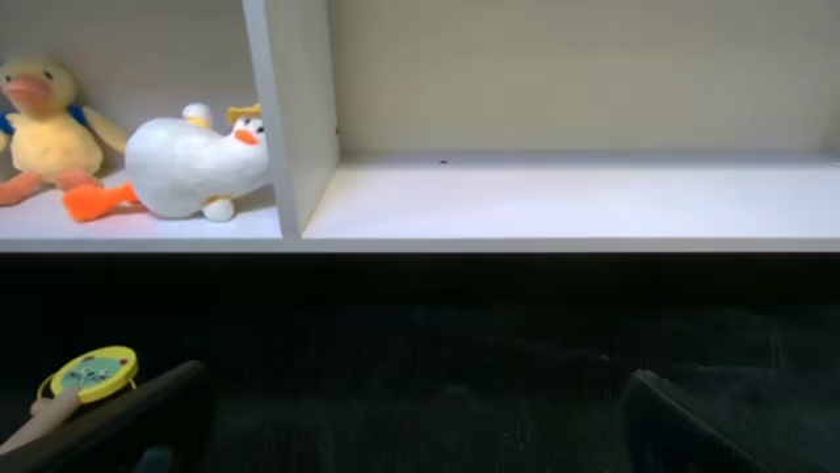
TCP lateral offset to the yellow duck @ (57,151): 13.0 in to the left
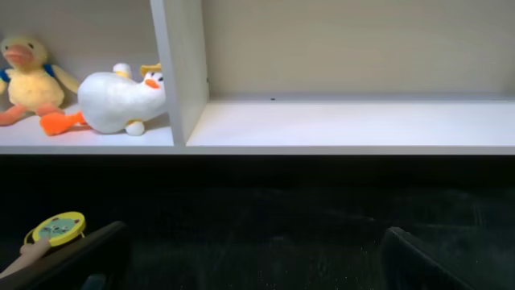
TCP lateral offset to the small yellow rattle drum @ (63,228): 8.6 in to the left
